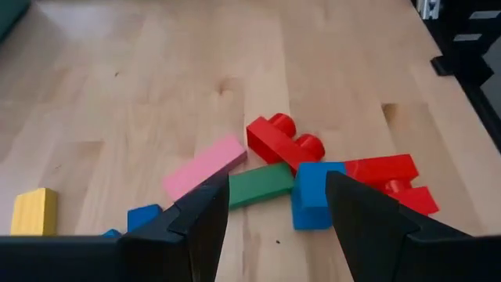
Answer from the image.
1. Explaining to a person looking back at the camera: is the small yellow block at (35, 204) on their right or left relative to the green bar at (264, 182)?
right
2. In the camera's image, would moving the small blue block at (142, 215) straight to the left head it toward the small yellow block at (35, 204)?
yes
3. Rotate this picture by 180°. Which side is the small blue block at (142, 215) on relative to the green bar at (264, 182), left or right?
right
